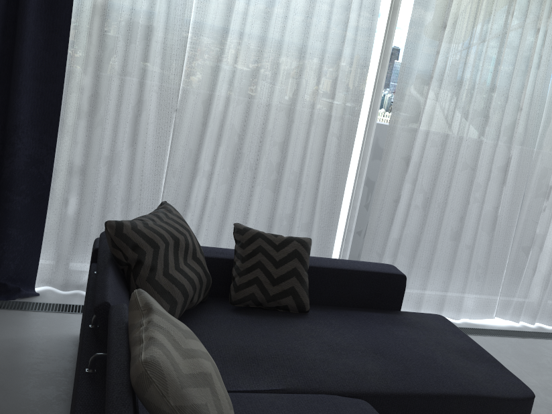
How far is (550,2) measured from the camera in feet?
12.0

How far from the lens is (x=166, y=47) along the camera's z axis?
10.5ft

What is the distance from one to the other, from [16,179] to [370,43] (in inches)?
83.8

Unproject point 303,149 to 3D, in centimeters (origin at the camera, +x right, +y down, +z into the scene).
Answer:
(16, -35, 357)

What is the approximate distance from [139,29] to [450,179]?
214cm

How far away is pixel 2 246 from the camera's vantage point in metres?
3.20

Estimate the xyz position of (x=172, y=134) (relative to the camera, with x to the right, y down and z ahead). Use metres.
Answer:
(-0.59, -0.41, 3.35)

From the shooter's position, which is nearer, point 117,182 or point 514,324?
point 117,182

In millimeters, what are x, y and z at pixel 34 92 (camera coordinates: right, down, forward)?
(-1247, -595, 3064)

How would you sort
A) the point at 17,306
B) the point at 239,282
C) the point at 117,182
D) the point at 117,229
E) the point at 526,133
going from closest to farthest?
the point at 117,229 → the point at 239,282 → the point at 17,306 → the point at 117,182 → the point at 526,133

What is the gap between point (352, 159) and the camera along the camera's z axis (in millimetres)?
3793

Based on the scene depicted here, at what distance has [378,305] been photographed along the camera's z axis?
3225 millimetres

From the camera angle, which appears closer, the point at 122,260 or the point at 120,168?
the point at 122,260

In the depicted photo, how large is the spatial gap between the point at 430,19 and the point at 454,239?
1449 mm

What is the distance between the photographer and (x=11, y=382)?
252cm

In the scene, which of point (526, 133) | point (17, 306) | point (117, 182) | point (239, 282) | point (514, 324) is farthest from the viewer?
point (514, 324)

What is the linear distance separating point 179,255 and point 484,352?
1546mm

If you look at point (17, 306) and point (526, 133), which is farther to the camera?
point (526, 133)

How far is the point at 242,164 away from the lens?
351 centimetres

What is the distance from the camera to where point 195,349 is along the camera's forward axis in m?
1.69

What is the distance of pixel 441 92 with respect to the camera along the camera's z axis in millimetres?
3710

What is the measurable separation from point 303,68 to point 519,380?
1978mm

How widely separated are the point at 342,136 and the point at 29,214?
6.01 feet
